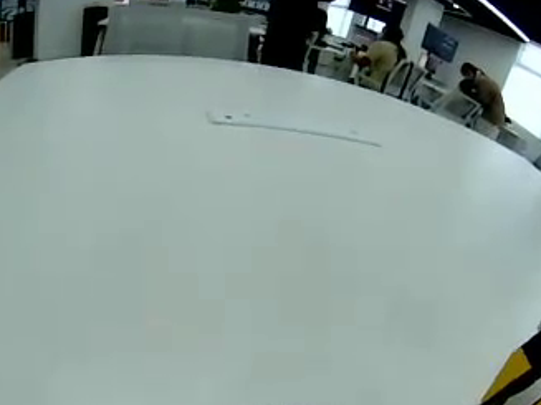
Input: depth check: the spot at pixel (492, 209) beyond the spot at pixel (10, 43)?
A: Yes
B: No
Output: B
Input: By how much does the camera's distance to the spot at pixel (399, 176) exceed its distance to the spot at pixel (248, 366)?
A: 12 cm
B: 33 cm
C: 20 cm
Output: B
Input: How far do you reckon the spot at pixel (10, 43) is from the spot at pixel (189, 190)?
A: 1794 cm
B: 1017 cm
C: 577 cm
Output: C
Input: what depth is the spot at pixel (364, 30) at
A: 426 cm
B: 679 cm
Output: A
Input: Depth estimate for the spot at pixel (159, 326), please.
A: 33 cm
B: 19 cm
Output: B
Input: Calculate the distance from the spot at pixel (248, 366) to the spot at pixel (399, 176).
A: 41 cm
B: 76 cm
C: 22 cm
Output: A
Input: depth of the spot at pixel (189, 190)
A: 62 cm
B: 32 cm
Output: B
